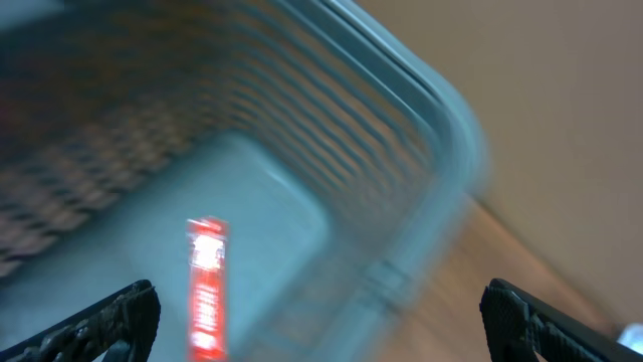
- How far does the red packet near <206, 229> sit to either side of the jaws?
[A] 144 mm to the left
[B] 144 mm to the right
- [A] 144 mm to the left
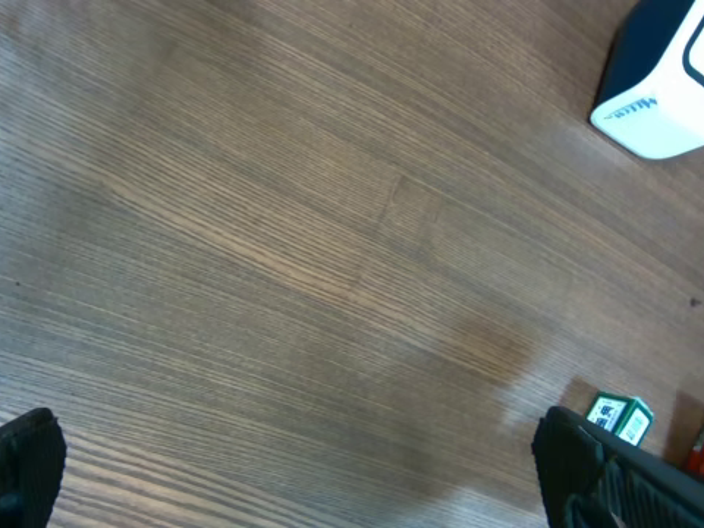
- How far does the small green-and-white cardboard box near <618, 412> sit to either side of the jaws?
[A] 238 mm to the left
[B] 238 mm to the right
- [B] 238 mm to the right
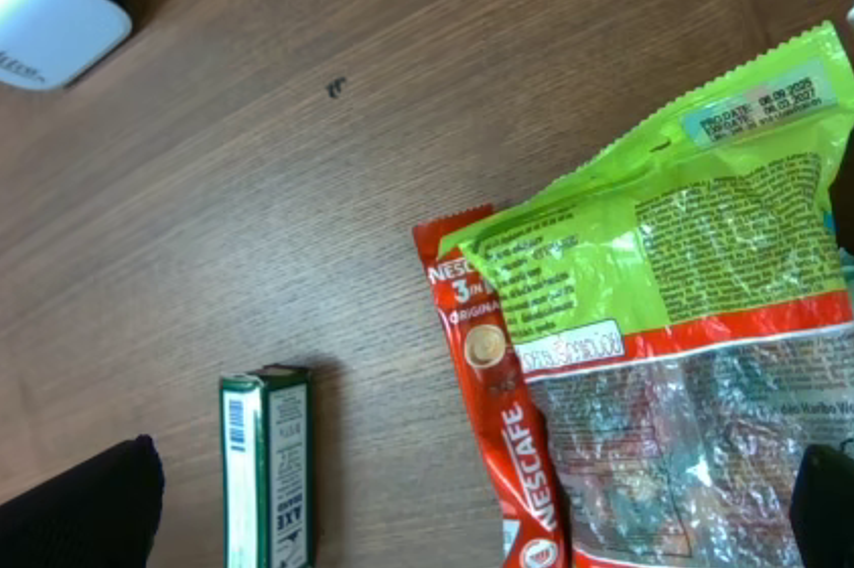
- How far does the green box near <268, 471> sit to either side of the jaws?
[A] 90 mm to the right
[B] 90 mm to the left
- [B] 90 mm to the left
